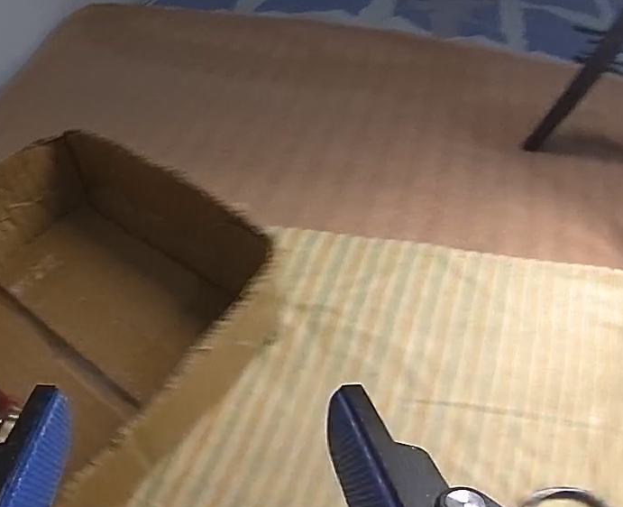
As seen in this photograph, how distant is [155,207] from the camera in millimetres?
290

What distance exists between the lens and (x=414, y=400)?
256 mm

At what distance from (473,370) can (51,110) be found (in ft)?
1.267

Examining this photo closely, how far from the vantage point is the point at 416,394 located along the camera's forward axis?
0.849ft

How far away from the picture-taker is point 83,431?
0.772ft

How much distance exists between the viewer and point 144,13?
1.744 ft

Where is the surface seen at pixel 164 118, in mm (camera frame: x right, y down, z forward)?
(-113, -106, 415)

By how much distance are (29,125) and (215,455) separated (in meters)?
0.326

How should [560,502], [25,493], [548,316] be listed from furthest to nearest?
[548,316] → [560,502] → [25,493]

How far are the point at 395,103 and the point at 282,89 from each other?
3.61 inches

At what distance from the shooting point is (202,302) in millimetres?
286

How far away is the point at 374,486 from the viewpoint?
0.274 feet

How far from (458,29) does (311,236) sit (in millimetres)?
344

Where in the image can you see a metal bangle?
(558, 502)

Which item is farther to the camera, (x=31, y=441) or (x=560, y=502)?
(x=560, y=502)

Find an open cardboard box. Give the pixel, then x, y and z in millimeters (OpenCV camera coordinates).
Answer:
(211,339), at (-37, 32, 204)

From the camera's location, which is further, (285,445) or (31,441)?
(285,445)

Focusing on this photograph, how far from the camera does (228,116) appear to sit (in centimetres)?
41.5

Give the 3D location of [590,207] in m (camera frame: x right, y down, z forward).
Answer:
(0.195, -0.030, 0.349)
